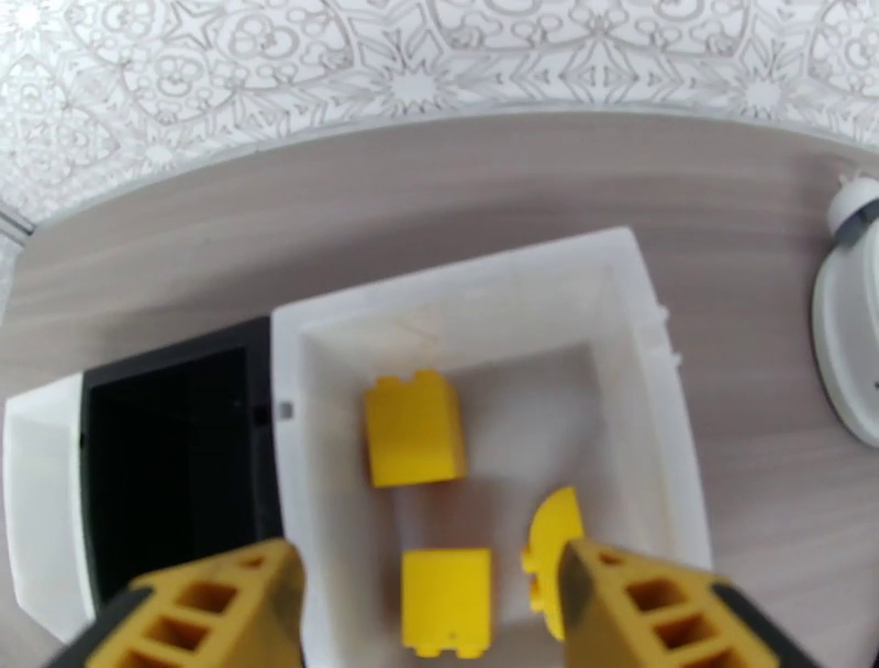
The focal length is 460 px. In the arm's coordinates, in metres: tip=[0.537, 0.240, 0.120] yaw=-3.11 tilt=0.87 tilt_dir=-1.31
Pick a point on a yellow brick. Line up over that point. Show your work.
Yellow brick: pixel (446, 582)
Spot straight below the gripper: (503, 535)
Gap right in the picture ≈ -0.018 m
Gap up in the picture ≈ -0.016 m
Picture right, in the arm's axes = (cos(yaw), sin(yaw)) = (cos(-3.11), sin(-3.11)) = (-1.000, -0.032)
Picture up, in the arm's axes = (-sin(yaw), cos(yaw)) = (0.032, -1.000)
Move = gap right × picture right + gap up × picture up = -0.018 × (-1.000, -0.032) + (-0.016) × (0.032, -1.000) = (0.017, 0.017) m
Target = tip + move = (0.537, 0.240) + (0.017, 0.017) = (0.554, 0.257) m
Distance to move = √(0.017² + 0.017²) = 0.024 m
Lined up to begin with (within 0.02 m)? 0.024 ≥ 0.02, so no
